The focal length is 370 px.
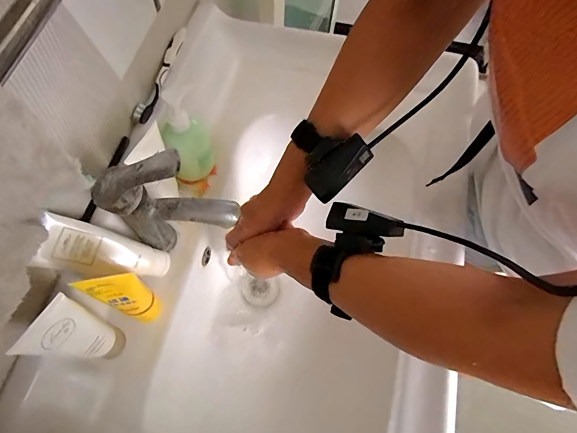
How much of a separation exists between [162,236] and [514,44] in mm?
385

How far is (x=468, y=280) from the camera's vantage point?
0.875ft

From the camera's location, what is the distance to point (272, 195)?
427 millimetres

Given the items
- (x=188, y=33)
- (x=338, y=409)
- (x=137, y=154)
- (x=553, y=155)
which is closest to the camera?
(x=553, y=155)

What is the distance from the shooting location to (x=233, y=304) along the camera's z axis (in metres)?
0.574

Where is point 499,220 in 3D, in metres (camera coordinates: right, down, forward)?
(0.220, 0.005, 0.411)

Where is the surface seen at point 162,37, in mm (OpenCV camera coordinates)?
(-188, -266, 527)

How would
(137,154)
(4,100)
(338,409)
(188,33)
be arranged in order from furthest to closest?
1. (188,33)
2. (338,409)
3. (137,154)
4. (4,100)

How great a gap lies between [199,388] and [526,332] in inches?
16.25

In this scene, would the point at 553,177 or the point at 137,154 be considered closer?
the point at 553,177

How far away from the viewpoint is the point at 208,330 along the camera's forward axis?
1.770 ft

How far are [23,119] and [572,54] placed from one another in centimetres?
29.4

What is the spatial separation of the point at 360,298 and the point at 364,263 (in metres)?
0.034

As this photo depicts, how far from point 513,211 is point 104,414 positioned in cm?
48.9

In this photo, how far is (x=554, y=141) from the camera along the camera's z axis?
208mm

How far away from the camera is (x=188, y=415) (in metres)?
0.460

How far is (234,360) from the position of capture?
1.737ft

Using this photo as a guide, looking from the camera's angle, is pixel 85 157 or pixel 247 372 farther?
pixel 247 372

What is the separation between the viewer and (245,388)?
1.666ft

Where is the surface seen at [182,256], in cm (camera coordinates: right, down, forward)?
(-14.7, 5.6, 49.5)

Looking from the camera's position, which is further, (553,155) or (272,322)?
(272,322)

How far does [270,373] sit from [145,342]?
0.186 metres

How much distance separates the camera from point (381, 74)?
0.355 meters
